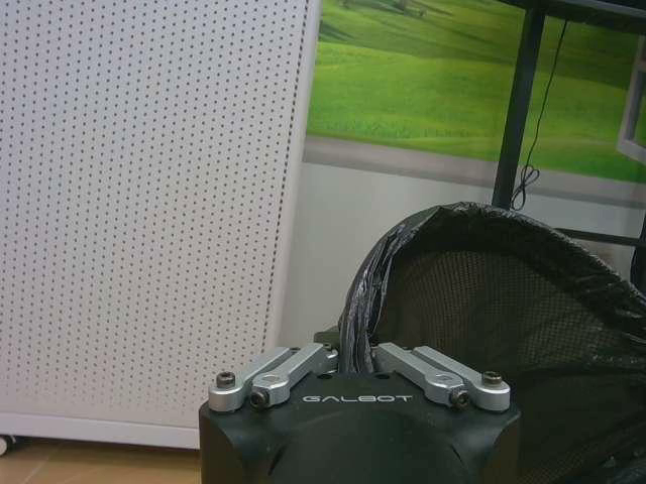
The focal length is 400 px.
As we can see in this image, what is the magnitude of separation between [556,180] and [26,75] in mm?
1433

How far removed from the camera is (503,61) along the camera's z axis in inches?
49.25

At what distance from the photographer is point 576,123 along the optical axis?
1.289m

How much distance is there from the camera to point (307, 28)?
0.710 meters

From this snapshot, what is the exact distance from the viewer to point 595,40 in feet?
4.134

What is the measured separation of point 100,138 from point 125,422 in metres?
0.539

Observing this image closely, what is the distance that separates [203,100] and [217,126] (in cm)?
5.1

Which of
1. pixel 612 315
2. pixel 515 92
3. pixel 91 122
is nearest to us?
pixel 612 315

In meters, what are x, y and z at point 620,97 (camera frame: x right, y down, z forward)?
(0.971, -0.494, 1.288)

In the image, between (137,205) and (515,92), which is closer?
(137,205)

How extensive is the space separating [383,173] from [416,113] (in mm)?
217

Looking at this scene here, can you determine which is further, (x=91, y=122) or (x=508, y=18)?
(x=508, y=18)

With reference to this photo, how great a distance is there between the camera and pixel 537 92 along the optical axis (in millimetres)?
1268

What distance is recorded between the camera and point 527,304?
27.7 centimetres

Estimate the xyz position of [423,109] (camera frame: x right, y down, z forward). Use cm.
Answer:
(31.5, -43.9, 125.3)

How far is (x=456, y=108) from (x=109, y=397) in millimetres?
1219

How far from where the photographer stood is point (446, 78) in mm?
1246

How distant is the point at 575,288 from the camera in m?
0.267

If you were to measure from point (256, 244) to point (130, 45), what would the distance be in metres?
0.410

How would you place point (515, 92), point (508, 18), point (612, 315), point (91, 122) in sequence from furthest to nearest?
point (508, 18)
point (515, 92)
point (91, 122)
point (612, 315)

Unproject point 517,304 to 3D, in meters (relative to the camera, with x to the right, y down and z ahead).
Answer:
(0.136, 0.040, 0.278)

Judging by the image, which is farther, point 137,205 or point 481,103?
point 481,103

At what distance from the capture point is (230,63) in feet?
2.300
